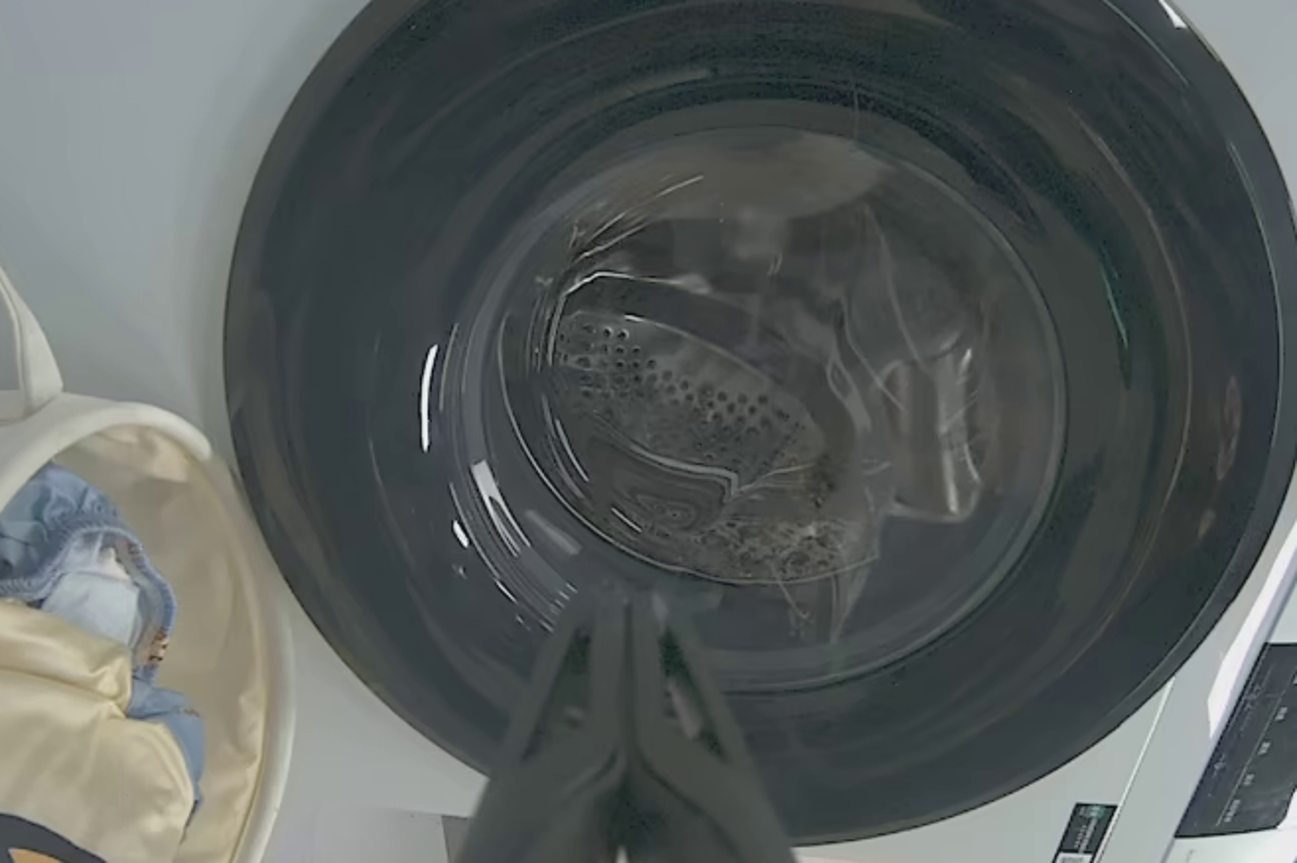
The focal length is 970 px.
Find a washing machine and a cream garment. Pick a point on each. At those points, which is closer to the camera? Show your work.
Washing machine: pixel (897, 239), depth ≈ 44.3 cm
Cream garment: pixel (48, 751), depth ≈ 40.2 cm
Compare the depths: 40.2 < 44.3
Closer to the camera: cream garment
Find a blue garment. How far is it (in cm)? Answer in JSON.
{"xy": [56, 529], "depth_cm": 43.9}
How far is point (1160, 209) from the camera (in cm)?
36.7
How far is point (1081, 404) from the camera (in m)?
0.430
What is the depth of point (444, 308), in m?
0.463
